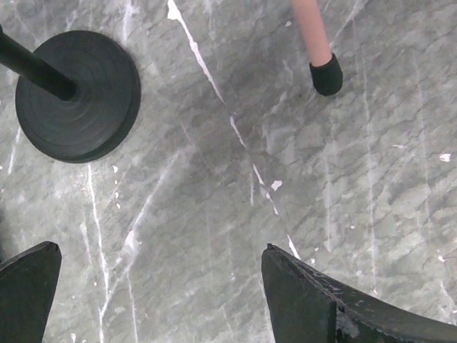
[request] Looking at this frame, how far are the fingertips from the pink stand leg at (327, 74)?
A: 18.7 in
B: 4.4 in
C: 7.1 in
D: 11.5 in
[reply] C
